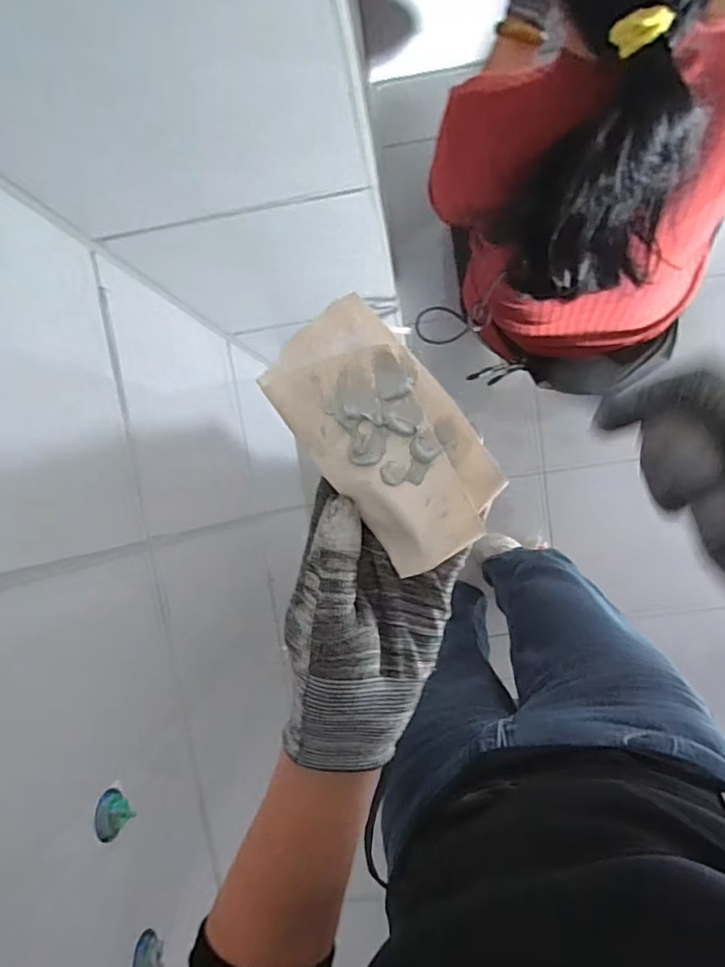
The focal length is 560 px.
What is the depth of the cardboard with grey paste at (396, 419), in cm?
25.8
